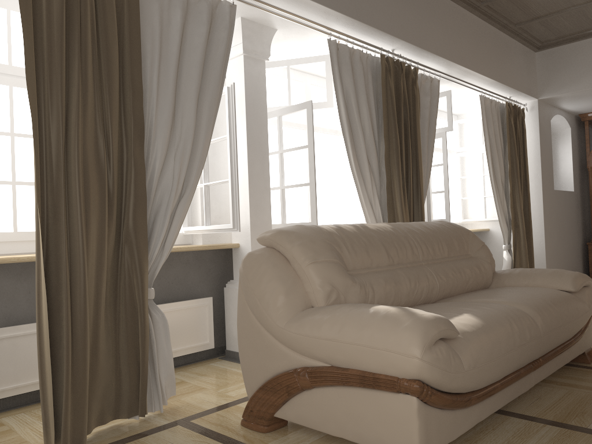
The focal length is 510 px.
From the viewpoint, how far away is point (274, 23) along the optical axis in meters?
3.53

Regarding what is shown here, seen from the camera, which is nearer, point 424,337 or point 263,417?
point 424,337

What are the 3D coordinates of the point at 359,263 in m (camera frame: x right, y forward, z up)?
(0.31, 2.47, -0.20)

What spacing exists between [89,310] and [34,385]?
81 centimetres

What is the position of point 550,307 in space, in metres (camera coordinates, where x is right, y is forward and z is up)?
(1.29, 2.61, -0.43)

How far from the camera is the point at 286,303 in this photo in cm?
219

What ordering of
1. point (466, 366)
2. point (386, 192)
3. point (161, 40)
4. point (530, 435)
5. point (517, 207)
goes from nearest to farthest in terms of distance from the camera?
point (466, 366), point (530, 435), point (161, 40), point (386, 192), point (517, 207)

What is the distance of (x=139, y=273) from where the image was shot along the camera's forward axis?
7.85 ft

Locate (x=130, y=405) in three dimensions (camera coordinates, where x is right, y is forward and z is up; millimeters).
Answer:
(-768, 2386, -854)

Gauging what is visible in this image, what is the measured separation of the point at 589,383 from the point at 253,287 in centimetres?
189

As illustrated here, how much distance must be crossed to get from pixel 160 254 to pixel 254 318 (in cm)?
65

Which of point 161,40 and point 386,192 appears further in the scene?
point 386,192

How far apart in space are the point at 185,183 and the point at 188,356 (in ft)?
4.45

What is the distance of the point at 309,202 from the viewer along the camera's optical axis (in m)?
4.61

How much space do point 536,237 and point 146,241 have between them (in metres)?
5.08

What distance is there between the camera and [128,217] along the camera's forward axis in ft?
7.84

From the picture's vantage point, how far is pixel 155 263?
259 cm

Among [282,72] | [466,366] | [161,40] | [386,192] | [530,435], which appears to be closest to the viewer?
[466,366]

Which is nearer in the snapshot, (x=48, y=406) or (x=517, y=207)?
(x=48, y=406)

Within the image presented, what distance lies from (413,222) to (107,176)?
1.84 metres

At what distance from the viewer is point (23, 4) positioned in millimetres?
2074

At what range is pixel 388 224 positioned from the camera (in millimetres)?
2962

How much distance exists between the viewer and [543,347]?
243 centimetres
